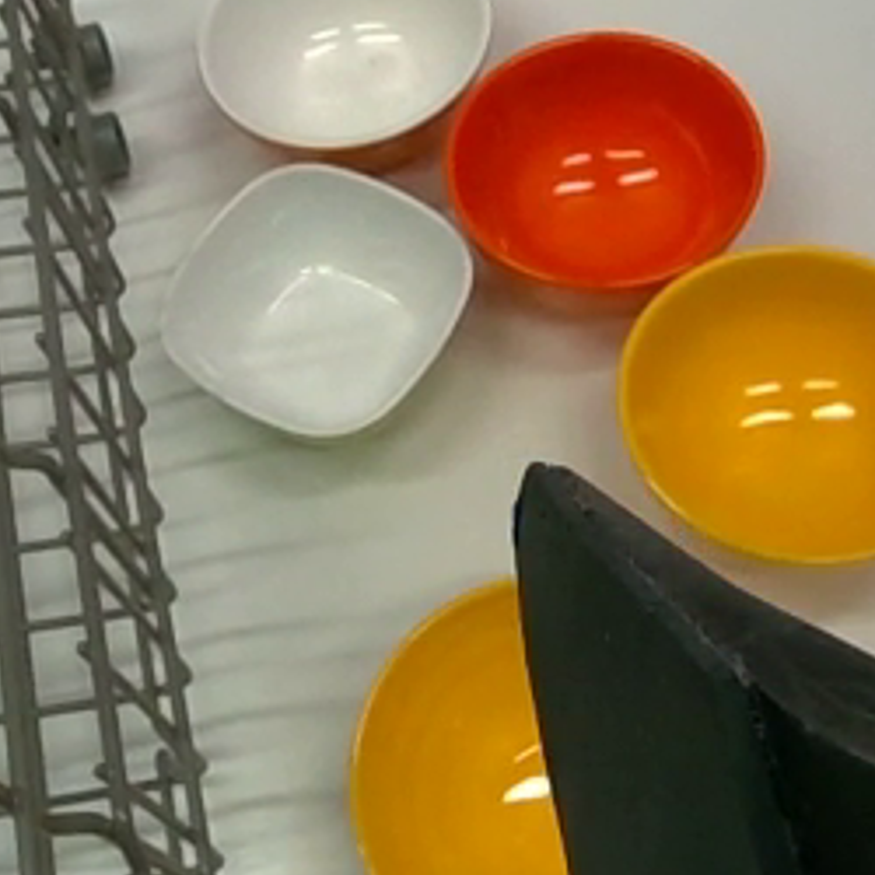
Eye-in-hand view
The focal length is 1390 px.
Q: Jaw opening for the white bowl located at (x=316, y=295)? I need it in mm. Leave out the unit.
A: 96
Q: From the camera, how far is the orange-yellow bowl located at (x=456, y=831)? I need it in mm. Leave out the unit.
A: 415
